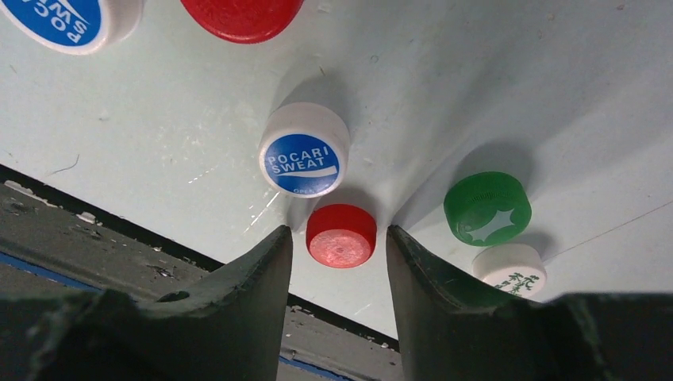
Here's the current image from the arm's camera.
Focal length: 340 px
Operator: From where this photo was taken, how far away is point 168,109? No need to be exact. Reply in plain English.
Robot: 5 in from the camera.
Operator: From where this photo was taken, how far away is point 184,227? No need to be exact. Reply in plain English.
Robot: 6 in from the camera.
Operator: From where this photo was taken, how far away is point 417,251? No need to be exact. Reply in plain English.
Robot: 4 in from the camera.
